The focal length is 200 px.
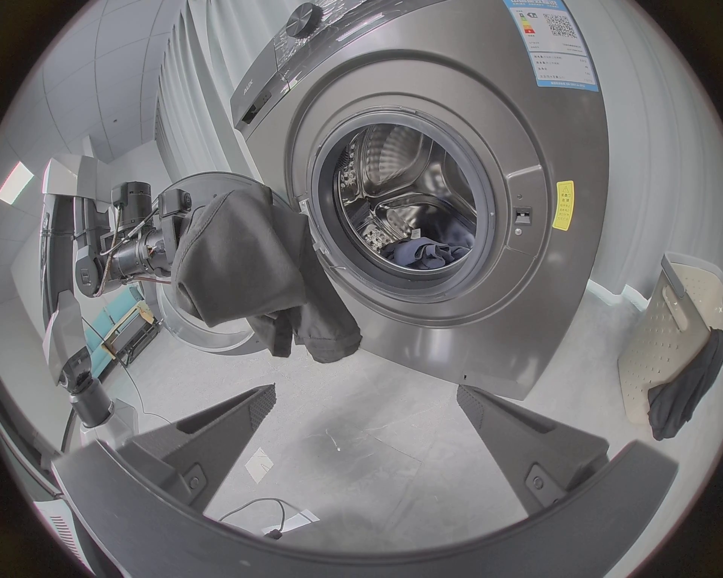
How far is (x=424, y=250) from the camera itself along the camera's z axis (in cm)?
42.9

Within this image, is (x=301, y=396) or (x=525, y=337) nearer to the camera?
(x=525, y=337)

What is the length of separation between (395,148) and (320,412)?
817 mm

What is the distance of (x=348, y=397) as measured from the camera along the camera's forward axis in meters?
0.56

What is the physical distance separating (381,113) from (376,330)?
0.48 meters

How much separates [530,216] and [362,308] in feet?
1.32

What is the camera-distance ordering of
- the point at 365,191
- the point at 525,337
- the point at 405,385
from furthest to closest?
1. the point at 365,191
2. the point at 405,385
3. the point at 525,337

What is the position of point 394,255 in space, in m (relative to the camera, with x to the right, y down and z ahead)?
(0.086, -0.088, 0.523)

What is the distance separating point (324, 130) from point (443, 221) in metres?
0.45

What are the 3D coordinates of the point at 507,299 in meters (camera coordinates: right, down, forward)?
(0.216, 0.017, 0.251)

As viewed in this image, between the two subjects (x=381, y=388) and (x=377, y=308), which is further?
(x=381, y=388)

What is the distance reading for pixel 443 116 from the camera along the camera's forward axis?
0.16 metres

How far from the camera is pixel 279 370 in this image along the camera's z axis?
73.4cm

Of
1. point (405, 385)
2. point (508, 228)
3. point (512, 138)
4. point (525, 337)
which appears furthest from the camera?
point (405, 385)

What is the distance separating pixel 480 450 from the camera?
32.7 centimetres

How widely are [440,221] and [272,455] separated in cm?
90.3

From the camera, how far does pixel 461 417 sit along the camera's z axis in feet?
1.35

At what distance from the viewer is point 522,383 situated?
325 millimetres

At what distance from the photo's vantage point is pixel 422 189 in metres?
0.50

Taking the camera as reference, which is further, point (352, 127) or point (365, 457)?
point (365, 457)

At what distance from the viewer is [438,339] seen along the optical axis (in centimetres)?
40.1

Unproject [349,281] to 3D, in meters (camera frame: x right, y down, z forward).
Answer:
(-0.031, -0.015, 0.473)

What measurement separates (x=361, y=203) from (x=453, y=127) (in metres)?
0.47
